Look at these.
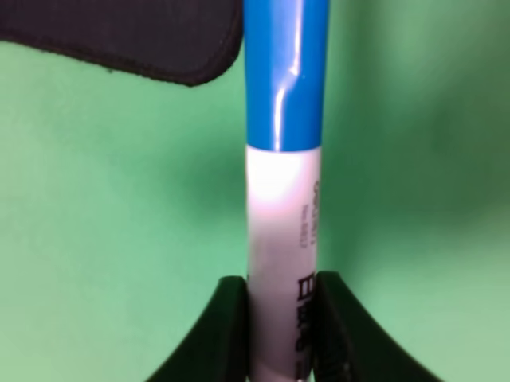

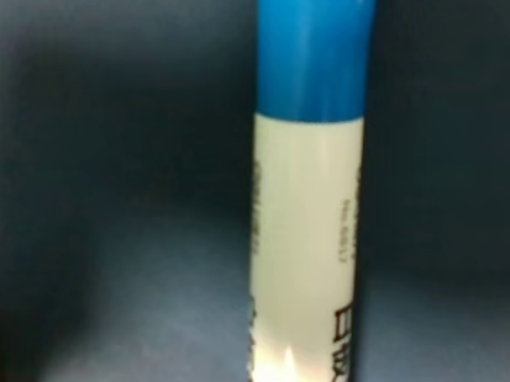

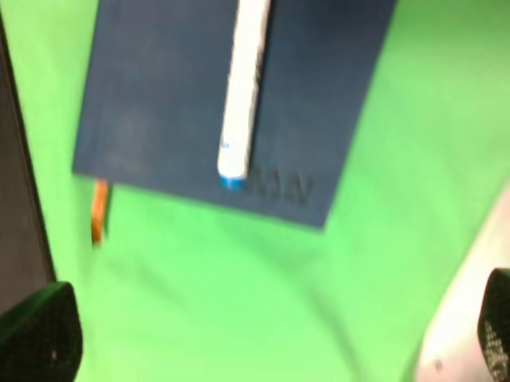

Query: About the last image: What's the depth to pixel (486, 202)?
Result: 311 millimetres
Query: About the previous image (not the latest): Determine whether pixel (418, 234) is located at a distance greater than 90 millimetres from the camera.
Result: Yes
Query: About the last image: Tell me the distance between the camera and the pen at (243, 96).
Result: 264 millimetres
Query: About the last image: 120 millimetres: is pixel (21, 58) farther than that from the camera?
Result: Yes
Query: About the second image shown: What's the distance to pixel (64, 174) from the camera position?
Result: 122 millimetres
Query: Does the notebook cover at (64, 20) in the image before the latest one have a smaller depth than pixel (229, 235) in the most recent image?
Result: Yes
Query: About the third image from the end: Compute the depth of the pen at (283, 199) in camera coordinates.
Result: 95 millimetres
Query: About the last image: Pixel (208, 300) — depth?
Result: 329 millimetres
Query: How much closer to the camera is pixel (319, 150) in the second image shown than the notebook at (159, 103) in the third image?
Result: 177 millimetres
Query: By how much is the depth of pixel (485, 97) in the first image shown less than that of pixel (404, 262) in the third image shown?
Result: 155 millimetres
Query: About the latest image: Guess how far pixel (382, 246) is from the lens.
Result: 319 millimetres
